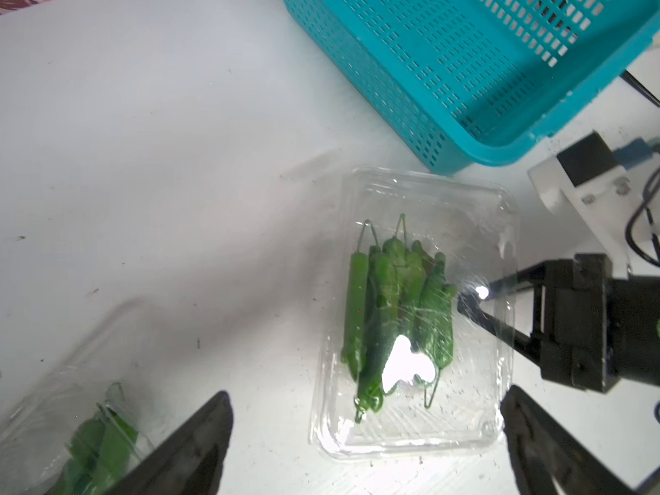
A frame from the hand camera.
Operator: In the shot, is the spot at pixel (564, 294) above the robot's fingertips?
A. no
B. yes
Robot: B
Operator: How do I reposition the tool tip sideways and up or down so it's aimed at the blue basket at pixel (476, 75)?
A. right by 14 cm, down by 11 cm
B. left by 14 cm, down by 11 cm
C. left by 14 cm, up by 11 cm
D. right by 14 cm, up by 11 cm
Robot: D
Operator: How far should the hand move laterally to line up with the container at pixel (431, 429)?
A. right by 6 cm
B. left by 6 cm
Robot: A
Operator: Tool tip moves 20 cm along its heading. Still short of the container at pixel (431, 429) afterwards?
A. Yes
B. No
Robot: B
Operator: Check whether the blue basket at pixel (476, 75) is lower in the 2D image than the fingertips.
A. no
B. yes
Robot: A
